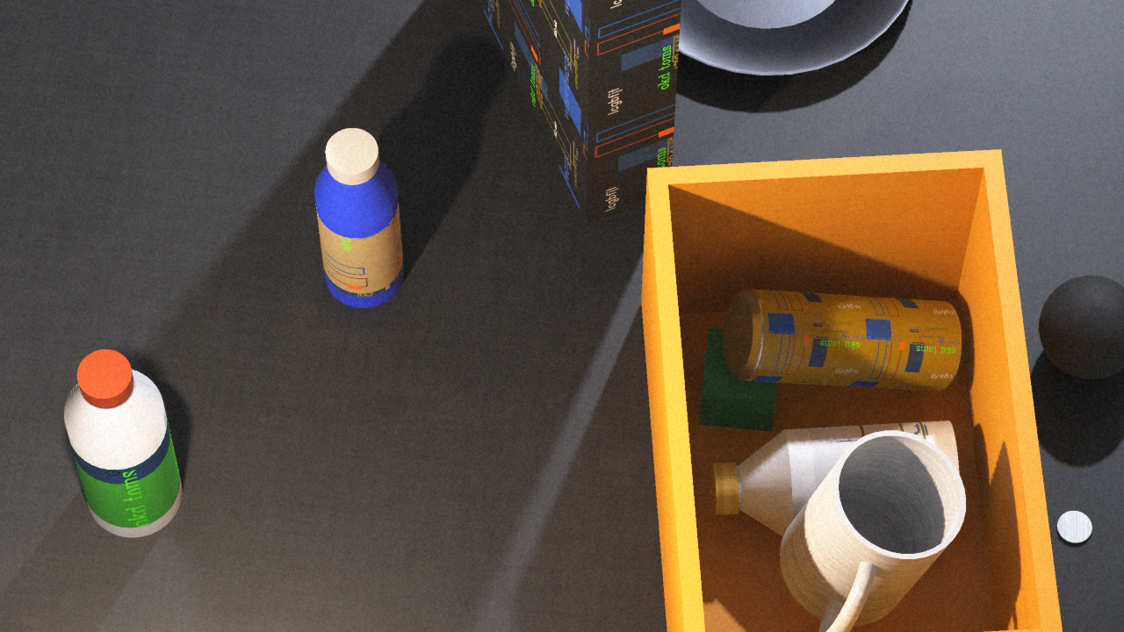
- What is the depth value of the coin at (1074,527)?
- Approximately 2.22 meters
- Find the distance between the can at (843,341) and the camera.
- Approximately 2.19 meters
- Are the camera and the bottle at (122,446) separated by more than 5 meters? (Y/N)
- N
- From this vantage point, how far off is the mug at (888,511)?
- Approximately 2.15 meters
